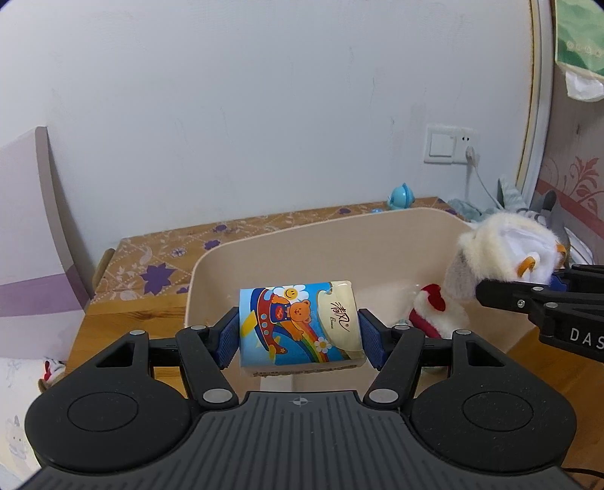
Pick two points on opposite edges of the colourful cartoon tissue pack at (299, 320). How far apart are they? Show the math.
Physical size ≈ 4.5 cm
Edge pixels: (296, 284), (304, 372)
Size in pixels = sqrt((304 - 296)^2 + (372 - 284)^2) = 88 px
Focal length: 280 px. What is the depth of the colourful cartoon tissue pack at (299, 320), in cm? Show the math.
Depth = focal length * physical size / size in pixels = 280 * 4.5 / 88 = 14.3 cm
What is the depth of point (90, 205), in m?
0.461
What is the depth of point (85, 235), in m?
0.490
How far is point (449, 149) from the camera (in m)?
0.566
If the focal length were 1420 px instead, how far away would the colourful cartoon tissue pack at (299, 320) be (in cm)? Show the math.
Depth = focal length * physical size / size in pixels = 1420 * 4.5 / 88 = 72.6 cm
